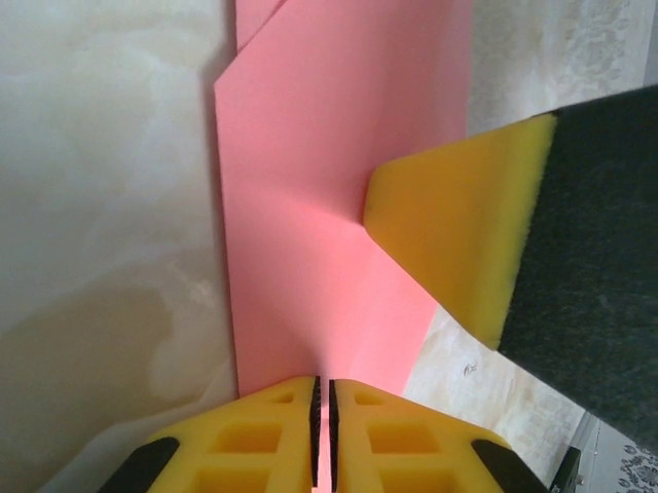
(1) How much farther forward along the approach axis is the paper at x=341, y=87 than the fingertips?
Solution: 1.2 inches along the approach axis.
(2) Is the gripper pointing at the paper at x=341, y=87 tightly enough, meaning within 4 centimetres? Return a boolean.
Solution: false
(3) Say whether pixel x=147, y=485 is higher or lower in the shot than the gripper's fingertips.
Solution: In the shot, pixel x=147, y=485 appears lower than the gripper's fingertips.
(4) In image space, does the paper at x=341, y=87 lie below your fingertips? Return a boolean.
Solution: False.
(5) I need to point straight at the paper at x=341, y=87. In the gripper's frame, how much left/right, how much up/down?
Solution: It's 0.1 inches to the right and 2.6 inches up in the gripper's frame.
